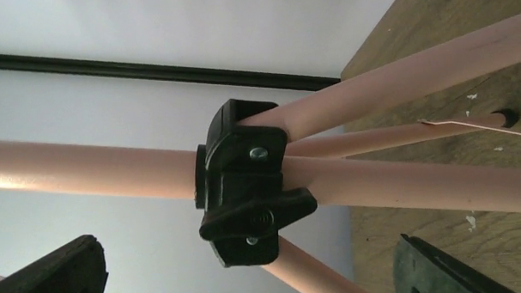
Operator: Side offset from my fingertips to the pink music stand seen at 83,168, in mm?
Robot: Left 58 millimetres
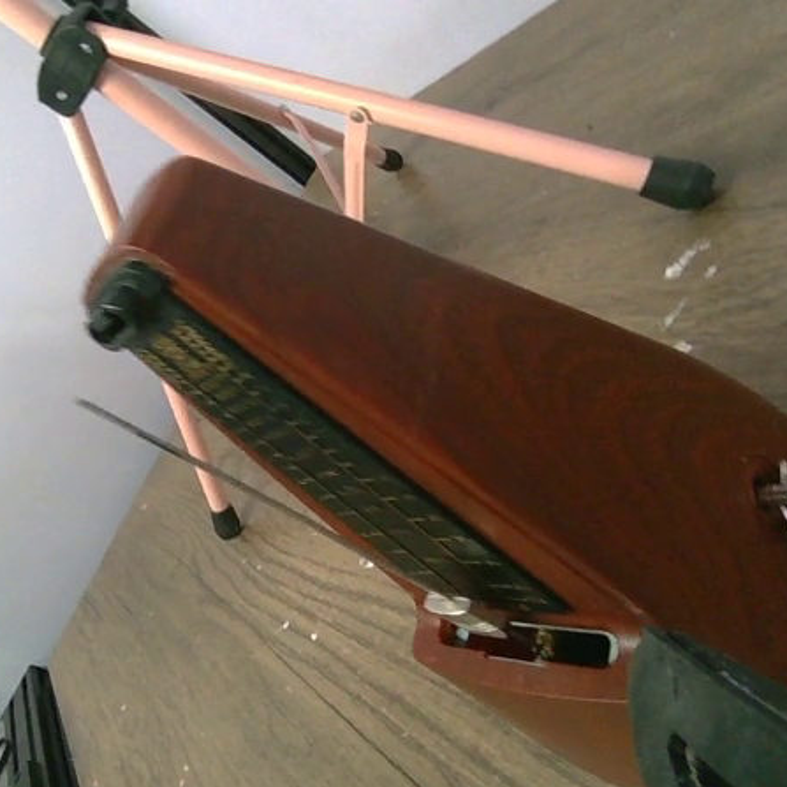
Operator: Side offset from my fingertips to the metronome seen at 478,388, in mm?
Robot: Right 34 millimetres
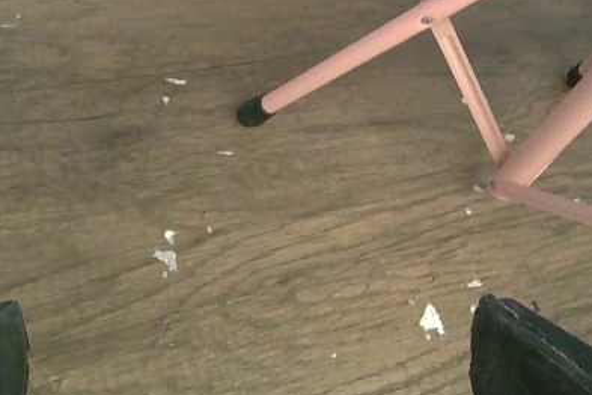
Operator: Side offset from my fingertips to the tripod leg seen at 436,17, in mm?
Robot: Right 101 millimetres
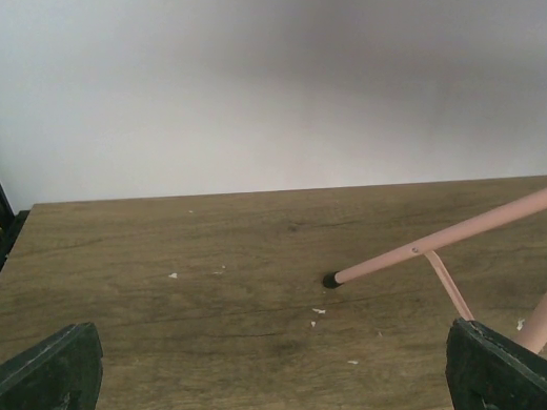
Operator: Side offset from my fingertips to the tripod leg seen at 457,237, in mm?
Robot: Right 154 millimetres
